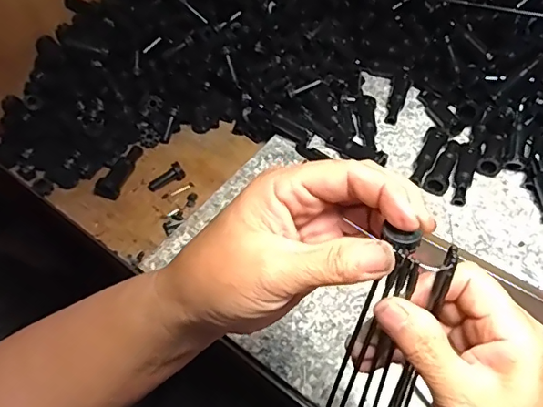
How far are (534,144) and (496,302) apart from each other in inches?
13.51

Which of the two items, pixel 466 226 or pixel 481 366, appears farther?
pixel 466 226

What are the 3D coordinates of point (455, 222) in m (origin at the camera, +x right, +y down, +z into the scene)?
(0.178, 0.019, 0.481)

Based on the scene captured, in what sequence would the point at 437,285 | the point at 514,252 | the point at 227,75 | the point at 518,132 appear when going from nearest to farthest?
the point at 437,285, the point at 514,252, the point at 518,132, the point at 227,75

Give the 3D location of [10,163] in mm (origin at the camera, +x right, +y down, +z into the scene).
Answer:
(-286, -44, 592)

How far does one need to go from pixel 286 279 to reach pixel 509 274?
0.308 metres

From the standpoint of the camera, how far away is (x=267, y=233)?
0.772ft

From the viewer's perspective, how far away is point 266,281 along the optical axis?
8.80 inches

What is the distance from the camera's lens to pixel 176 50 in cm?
58.6

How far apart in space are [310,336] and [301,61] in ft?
1.012

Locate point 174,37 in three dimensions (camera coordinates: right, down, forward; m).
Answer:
(-0.106, -0.183, 0.580)

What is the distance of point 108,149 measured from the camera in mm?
580

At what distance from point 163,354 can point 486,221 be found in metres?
0.341

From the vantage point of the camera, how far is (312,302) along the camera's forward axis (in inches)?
17.48

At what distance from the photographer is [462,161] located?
507 millimetres

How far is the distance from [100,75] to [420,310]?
1.556ft

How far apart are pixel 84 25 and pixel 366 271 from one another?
1.624ft

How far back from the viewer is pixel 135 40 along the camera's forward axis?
583mm

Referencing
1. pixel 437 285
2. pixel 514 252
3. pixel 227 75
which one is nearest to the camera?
pixel 437 285

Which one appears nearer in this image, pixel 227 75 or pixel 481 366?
pixel 481 366

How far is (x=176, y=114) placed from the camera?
1.971ft

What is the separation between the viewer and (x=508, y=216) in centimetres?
48.2
